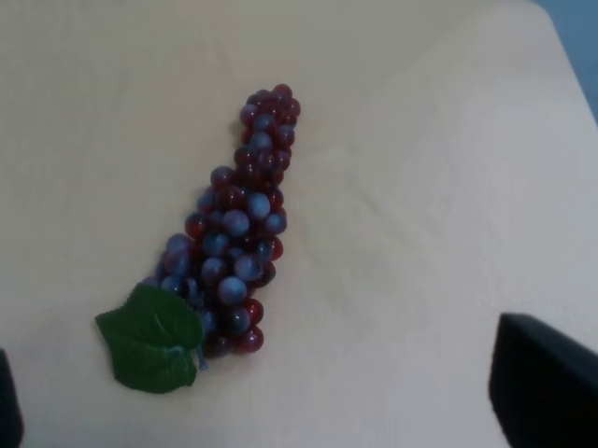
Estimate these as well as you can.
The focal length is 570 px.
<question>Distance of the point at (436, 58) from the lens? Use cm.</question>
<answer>54.4 cm</answer>
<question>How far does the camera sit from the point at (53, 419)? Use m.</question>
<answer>0.353 m</answer>
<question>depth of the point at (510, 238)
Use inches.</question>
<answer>17.0 in</answer>
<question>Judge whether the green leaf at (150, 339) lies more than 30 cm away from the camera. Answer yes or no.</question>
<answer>Yes</answer>
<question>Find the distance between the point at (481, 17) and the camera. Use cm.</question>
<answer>57.8 cm</answer>
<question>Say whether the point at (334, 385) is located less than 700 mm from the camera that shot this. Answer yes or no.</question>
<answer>Yes</answer>
